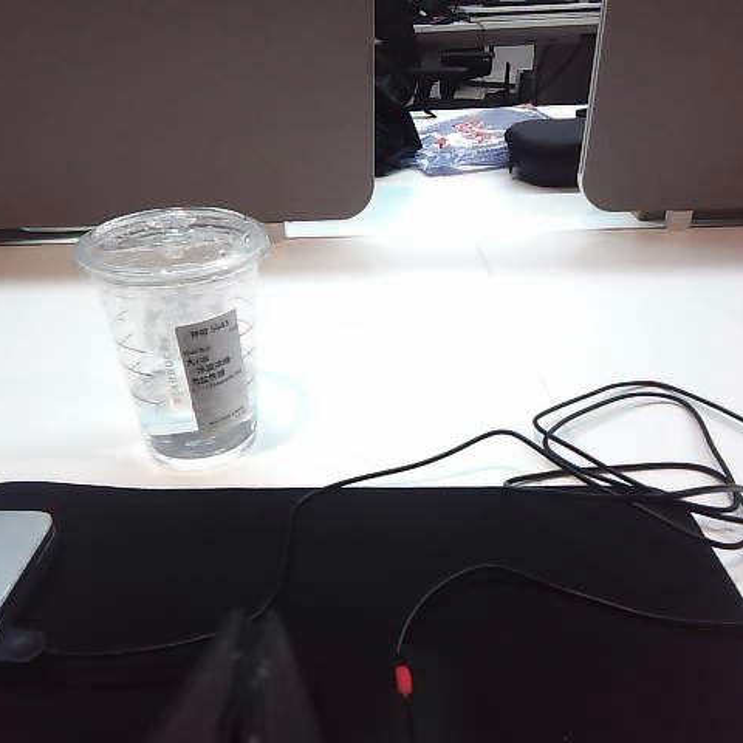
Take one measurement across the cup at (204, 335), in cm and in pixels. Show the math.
Actual size ≈ 13.8 cm
Edges: (157, 209), (247, 448)
Apparent size = √((247 − 157)² + (448 − 209)²) = 255 px
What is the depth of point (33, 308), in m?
0.592
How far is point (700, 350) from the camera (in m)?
0.485
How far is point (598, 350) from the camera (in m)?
0.490
